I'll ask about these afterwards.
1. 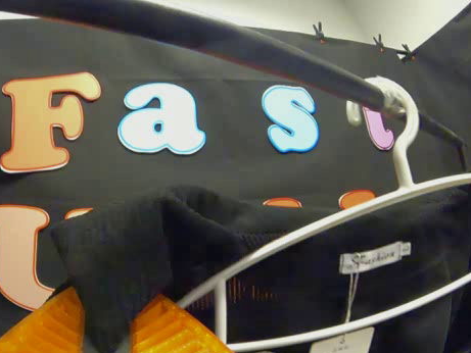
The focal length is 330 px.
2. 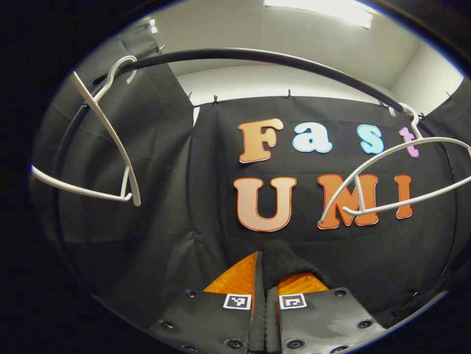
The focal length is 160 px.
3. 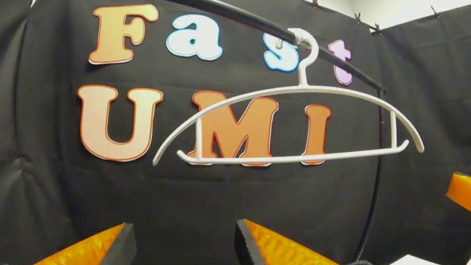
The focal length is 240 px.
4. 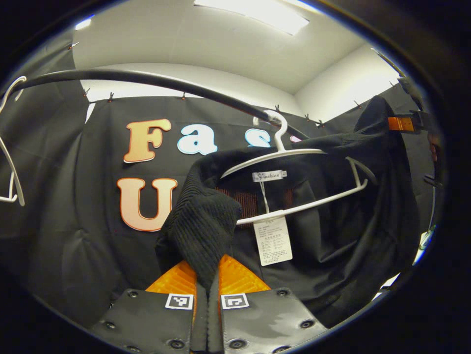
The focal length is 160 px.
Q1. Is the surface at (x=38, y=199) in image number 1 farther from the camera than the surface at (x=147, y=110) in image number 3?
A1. no

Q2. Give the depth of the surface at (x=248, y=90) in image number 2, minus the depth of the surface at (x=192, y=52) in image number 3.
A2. 13.1 inches

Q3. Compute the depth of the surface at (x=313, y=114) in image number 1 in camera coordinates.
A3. 38.8 inches

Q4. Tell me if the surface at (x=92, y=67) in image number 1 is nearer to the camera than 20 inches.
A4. no

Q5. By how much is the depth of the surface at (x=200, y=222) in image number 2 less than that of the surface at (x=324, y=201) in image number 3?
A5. 5.8 inches

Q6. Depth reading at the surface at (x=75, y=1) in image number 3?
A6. 24.9 inches

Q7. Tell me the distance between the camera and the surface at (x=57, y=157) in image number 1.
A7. 26.7 inches

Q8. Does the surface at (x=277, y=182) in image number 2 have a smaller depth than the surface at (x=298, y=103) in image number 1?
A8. yes

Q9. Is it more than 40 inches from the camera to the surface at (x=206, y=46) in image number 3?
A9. no

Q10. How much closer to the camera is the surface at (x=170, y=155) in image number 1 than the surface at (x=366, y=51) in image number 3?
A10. 10.5 inches

